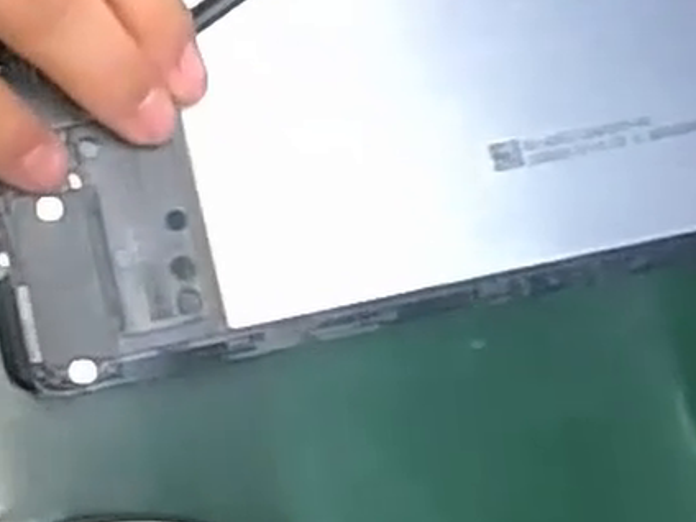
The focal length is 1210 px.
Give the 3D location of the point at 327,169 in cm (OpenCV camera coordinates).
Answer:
(-0.5, -2.1, 28.5)

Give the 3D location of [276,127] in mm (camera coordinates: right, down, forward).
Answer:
(-17, -31, 284)

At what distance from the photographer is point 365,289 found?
283 millimetres

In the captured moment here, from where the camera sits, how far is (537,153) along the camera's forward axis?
0.986 feet

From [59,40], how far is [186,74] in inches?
1.67

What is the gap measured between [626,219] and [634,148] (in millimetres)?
18

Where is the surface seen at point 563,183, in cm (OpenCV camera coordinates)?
(4.8, -1.9, 30.2)

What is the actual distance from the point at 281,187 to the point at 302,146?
0.011 meters

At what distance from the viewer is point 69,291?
0.259 metres

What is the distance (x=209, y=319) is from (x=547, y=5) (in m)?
0.113

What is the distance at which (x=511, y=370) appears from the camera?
0.324 m

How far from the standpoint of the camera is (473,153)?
29.6 centimetres

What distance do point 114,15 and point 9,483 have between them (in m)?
0.115

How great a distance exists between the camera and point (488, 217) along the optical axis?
0.967 ft

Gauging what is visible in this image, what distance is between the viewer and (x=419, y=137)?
0.292 meters

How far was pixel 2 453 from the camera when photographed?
28.0 cm

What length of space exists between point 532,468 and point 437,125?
0.295 ft

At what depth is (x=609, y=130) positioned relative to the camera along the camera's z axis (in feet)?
1.007
